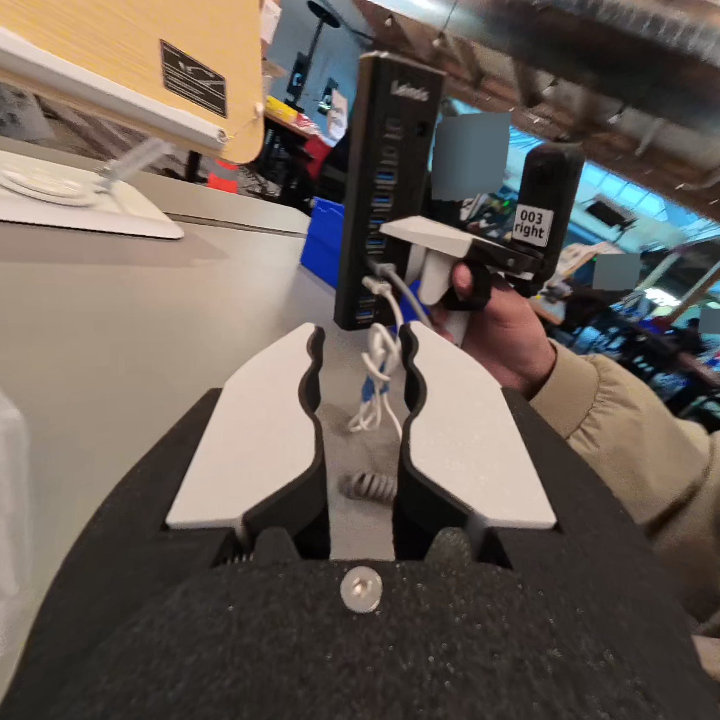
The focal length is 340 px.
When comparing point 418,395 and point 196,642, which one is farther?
point 418,395

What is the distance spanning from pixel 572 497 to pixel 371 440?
229mm

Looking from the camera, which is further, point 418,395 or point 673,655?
point 418,395

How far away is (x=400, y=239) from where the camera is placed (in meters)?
0.240

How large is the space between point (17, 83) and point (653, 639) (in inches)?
16.17

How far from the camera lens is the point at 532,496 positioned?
6.5 cm

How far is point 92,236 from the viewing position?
33.8cm

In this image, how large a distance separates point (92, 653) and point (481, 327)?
1.001ft

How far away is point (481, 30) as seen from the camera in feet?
11.871

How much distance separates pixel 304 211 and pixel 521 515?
12.012ft

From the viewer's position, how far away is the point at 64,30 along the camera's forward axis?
0.828 feet

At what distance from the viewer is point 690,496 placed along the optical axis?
305mm

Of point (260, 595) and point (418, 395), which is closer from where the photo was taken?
point (260, 595)

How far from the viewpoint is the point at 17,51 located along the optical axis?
8.63 inches

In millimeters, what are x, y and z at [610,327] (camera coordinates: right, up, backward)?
(3654, 480, -4854)

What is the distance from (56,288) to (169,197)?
1.058 feet

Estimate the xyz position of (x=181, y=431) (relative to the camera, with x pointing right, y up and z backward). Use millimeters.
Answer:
(-41, -17, -81)

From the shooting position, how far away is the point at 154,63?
1.000 ft

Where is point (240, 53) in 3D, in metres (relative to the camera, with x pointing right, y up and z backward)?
(-0.131, 0.339, -0.372)

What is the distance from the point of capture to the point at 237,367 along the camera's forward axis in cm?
28.2

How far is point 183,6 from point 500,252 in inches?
14.87
